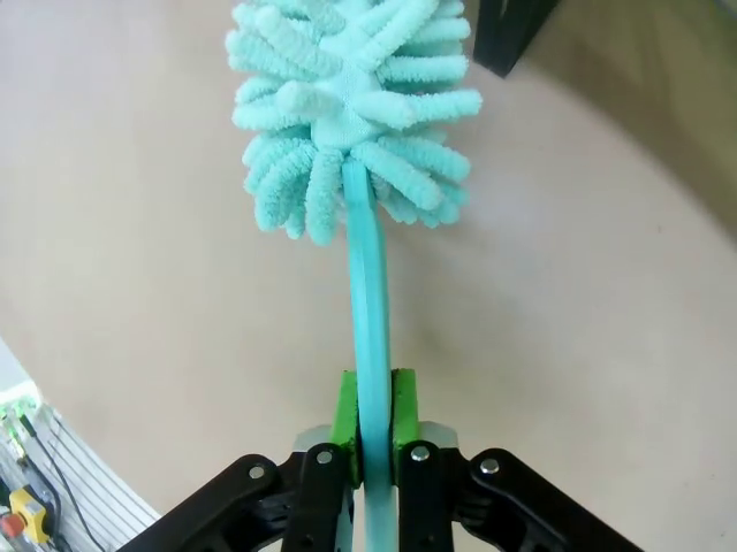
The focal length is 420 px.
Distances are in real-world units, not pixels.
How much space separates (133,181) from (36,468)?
1.744ft

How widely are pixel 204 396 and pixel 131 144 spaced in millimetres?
188

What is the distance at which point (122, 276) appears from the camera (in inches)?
10.51

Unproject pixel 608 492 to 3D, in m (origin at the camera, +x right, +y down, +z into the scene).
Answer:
(0.162, 0.141, 0.223)

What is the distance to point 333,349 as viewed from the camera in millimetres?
245

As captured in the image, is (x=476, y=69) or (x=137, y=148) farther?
(x=137, y=148)

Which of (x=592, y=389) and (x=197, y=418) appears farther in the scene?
(x=197, y=418)

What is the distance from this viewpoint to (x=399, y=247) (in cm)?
23.4

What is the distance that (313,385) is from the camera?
249mm

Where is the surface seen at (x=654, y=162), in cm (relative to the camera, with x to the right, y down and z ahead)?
(17.4, -7.3, 20.3)

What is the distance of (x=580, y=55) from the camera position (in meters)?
0.205

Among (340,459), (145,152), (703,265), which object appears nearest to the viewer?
(340,459)

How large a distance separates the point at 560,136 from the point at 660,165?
6.9cm

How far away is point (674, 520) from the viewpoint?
0.215 meters

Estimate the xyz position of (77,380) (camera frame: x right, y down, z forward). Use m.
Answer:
(-0.242, 0.080, 0.284)

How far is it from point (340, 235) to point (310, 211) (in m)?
0.134

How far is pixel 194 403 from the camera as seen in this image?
265 millimetres

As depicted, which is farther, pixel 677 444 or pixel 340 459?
pixel 677 444

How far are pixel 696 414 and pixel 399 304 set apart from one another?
21.9 cm

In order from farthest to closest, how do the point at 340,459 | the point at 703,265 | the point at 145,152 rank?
the point at 145,152 > the point at 703,265 > the point at 340,459

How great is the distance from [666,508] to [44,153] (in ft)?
1.893

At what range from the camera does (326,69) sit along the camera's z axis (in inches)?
3.68

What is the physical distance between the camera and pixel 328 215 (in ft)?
0.345
